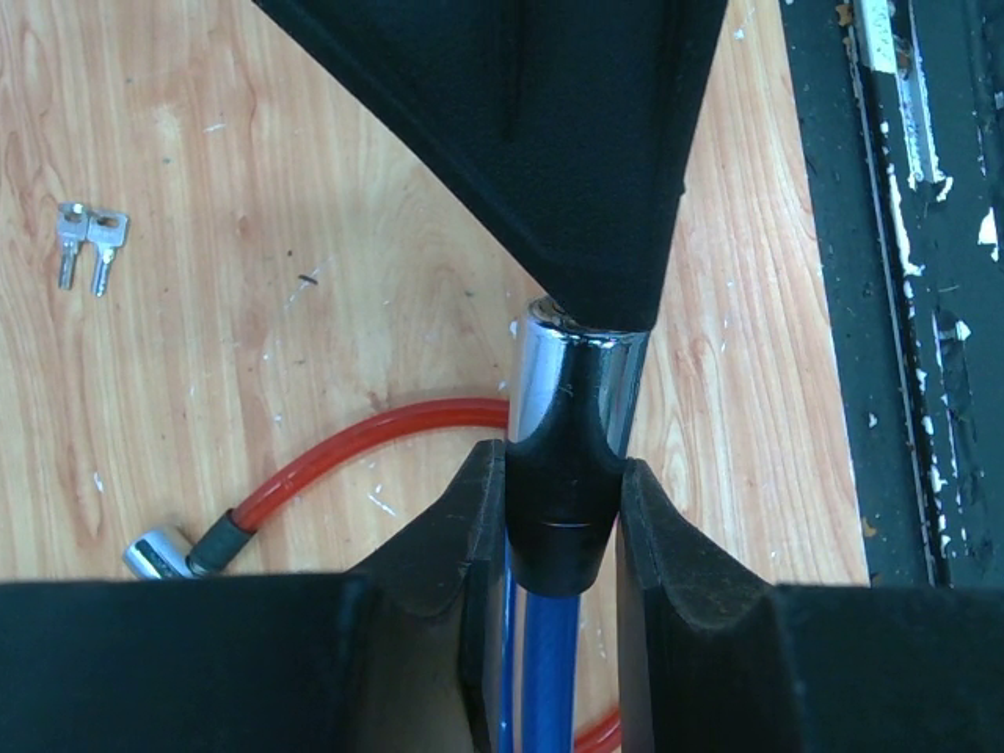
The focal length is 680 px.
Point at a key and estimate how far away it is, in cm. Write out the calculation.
Location: (109, 223)
Opposite edges: (94, 293), (111, 210)
Span in pixels = √((111 - 94)² + (293 - 210)²) = 85 px
Physical span ≈ 4.1 cm
Distance = focal length × physical span / span in pixels = 680 × 4.1 / 85 = 32.8 cm
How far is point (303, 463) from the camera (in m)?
0.304
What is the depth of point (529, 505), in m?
0.109
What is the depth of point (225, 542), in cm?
30.0
